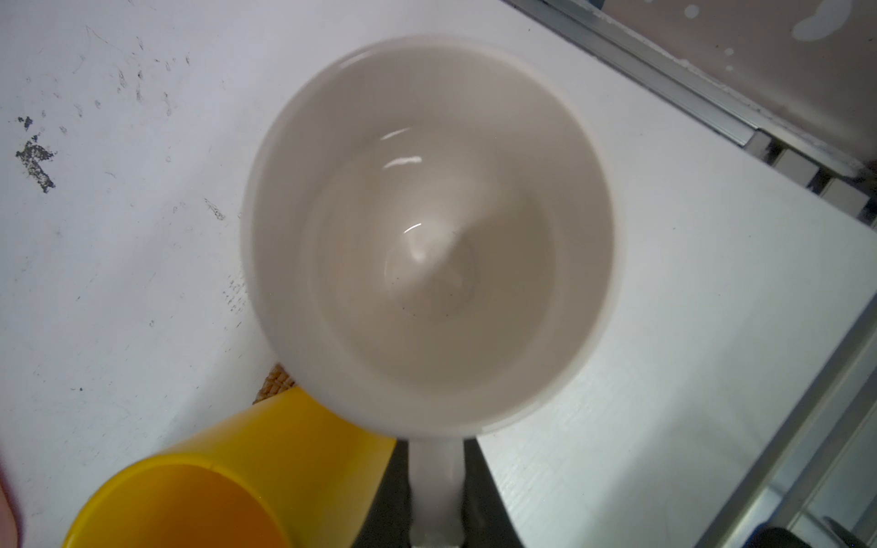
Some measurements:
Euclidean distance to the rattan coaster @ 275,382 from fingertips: 13.5 cm.
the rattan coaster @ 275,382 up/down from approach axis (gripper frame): Down: 5.4 cm.
